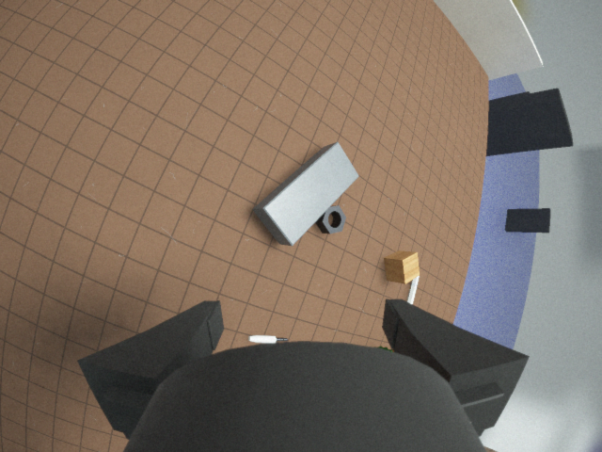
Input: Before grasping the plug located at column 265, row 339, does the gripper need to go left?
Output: Yes
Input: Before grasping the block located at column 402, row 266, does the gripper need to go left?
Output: No
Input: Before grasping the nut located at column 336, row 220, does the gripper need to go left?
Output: No
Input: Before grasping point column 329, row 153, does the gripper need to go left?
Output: No
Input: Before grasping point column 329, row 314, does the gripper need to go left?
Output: No
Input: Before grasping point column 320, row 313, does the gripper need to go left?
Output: No
